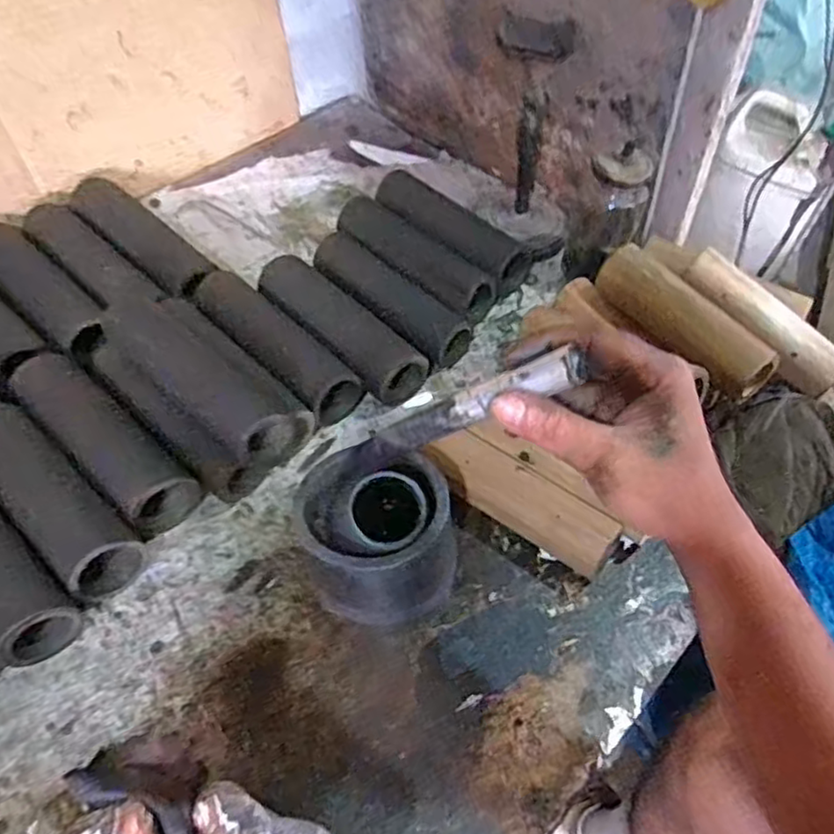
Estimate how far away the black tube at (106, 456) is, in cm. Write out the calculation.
Opposite edges: (22, 363), (181, 522)
True size ≈ 18.4 cm
Apparent size = √((181 − 22)² + (522 − 363)²) = 225 px
Focal length ≈ 680 px
Distance from the camera = focal length × true size / apparent size = 680 × 18.4 / 225 = 55.6 cm
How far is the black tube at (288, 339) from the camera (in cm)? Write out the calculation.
Opposite edges: (207, 274), (349, 414)
True size ≈ 18.1 cm
Apparent size = √((349 − 207)² + (414 − 274)²) = 199 px
Distance from the camera = focal length × true size / apparent size = 680 × 18.1 / 199 = 61.8 cm
